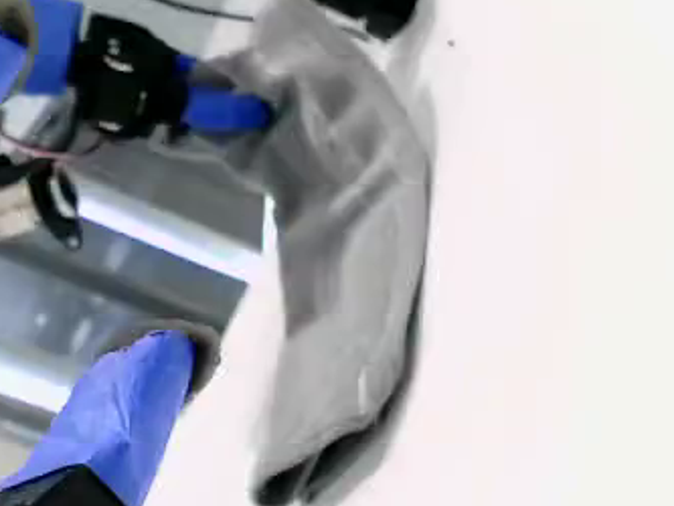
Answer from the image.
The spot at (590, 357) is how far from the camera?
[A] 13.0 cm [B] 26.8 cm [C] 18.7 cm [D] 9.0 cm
B

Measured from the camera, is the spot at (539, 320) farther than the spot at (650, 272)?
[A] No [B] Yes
B

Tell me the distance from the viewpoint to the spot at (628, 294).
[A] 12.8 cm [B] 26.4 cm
B

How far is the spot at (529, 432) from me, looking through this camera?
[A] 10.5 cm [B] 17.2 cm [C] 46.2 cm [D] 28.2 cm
D

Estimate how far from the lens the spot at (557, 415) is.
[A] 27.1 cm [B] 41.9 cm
A

